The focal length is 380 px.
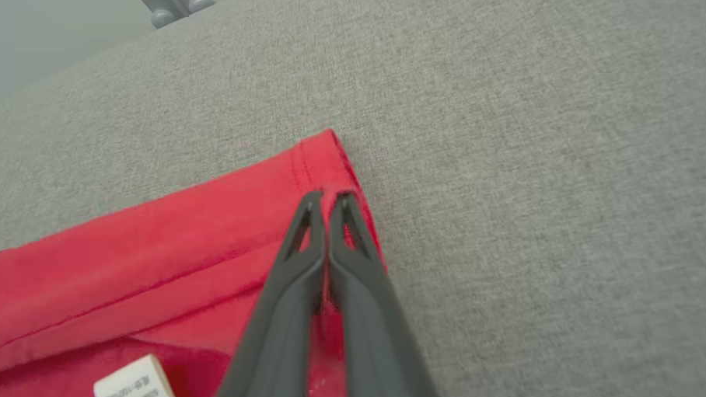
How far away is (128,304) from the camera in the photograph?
0.469 ft

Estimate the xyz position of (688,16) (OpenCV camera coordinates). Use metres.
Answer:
(0.136, -0.074, 0.159)

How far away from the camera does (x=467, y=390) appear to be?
0.119 meters

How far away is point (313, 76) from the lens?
7.61 inches

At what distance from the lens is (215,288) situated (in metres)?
0.136

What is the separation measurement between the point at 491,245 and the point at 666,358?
0.173ft

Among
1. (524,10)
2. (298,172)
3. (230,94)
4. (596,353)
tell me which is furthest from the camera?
(230,94)

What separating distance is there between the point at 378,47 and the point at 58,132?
215mm

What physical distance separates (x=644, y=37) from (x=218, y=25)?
23.6 centimetres

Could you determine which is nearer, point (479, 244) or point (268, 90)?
point (479, 244)

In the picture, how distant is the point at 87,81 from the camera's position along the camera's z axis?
0.854 ft

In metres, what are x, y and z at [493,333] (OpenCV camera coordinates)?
(0.042, 0.041, 0.124)

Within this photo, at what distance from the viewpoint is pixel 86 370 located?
0.145 m

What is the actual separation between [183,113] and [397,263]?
5.79 inches

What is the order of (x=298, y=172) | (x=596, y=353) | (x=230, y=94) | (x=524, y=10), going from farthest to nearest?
(x=230, y=94), (x=524, y=10), (x=298, y=172), (x=596, y=353)

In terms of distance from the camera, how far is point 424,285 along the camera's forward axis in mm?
134

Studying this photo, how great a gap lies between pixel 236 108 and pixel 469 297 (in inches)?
5.60

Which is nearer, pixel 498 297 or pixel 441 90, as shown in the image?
pixel 498 297

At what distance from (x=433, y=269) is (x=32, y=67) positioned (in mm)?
778

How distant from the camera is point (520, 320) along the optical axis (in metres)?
0.124

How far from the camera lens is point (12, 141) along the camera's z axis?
0.246 metres

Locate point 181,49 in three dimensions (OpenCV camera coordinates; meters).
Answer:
(-0.117, -0.102, 0.246)

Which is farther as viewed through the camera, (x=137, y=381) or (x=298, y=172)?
(x=298, y=172)
